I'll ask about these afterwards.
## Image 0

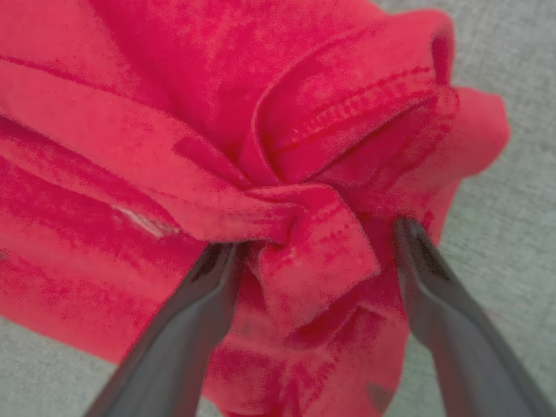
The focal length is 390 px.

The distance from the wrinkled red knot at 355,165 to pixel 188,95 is 2 inches.
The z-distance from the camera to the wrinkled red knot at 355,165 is 4 inches.
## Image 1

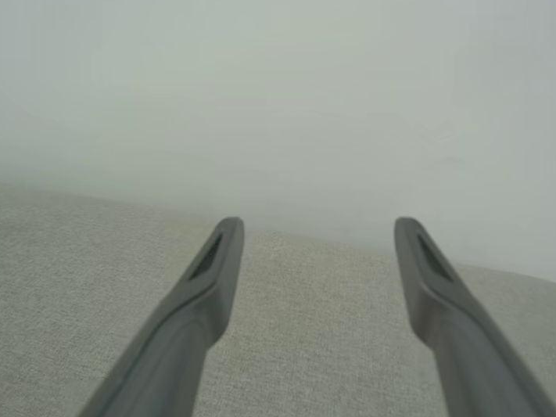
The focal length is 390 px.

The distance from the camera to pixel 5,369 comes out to 11 inches.
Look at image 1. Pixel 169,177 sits 28 inches from the camera.
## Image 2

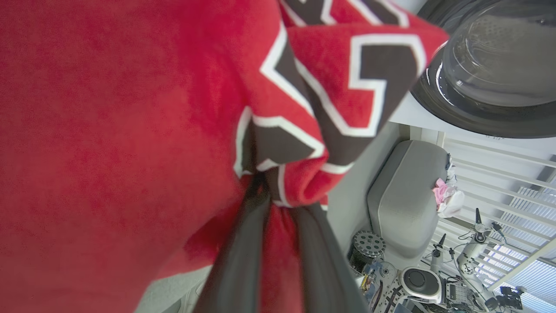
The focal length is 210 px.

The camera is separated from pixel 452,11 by 20 inches.
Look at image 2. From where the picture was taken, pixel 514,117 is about 18 inches away.
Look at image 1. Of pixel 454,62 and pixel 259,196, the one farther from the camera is pixel 259,196.
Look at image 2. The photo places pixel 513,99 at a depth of 19 inches.
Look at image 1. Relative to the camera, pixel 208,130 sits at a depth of 25 inches.
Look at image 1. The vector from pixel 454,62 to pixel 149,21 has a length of 18 inches.
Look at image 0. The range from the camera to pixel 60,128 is 4 inches.
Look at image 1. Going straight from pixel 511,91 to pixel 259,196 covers 17 inches.
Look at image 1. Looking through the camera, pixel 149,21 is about 23 inches away.
